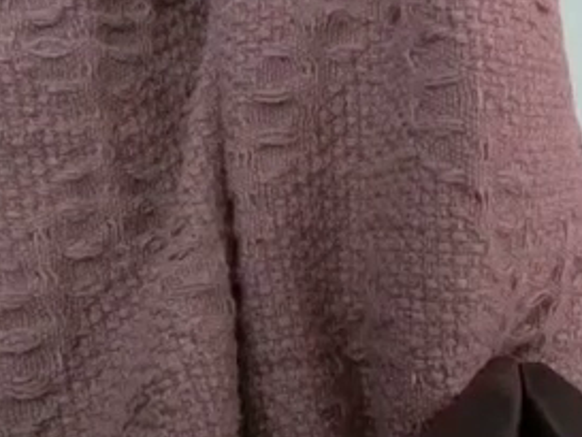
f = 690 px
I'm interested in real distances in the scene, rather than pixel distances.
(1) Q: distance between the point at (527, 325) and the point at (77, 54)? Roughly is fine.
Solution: 9 cm
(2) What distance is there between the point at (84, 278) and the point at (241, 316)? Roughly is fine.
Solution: 3 cm
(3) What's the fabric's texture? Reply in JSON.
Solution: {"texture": "woven, with raised loops"}
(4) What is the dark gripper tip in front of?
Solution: The pinkish fabric
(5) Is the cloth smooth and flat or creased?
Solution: The cloth is creased, with a deep vertical fold.
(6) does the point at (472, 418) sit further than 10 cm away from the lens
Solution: No
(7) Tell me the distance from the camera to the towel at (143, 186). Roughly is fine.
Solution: 13 cm
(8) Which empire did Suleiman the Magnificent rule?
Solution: The Ottoman Empire
